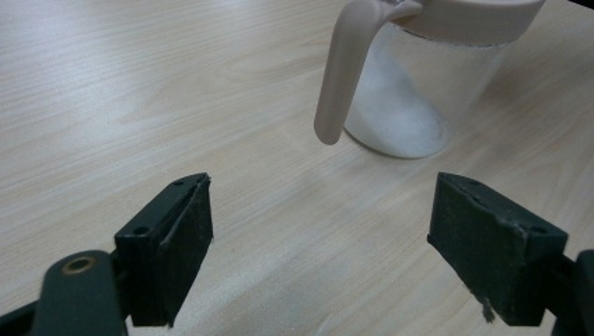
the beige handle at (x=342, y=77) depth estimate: 128 millimetres.
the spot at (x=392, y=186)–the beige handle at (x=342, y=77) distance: 77 millimetres.
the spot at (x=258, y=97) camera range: 216 millimetres.
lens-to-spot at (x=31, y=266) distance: 127 millimetres.
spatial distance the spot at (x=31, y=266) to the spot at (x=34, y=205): 34 millimetres.
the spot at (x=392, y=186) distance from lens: 175 millimetres.
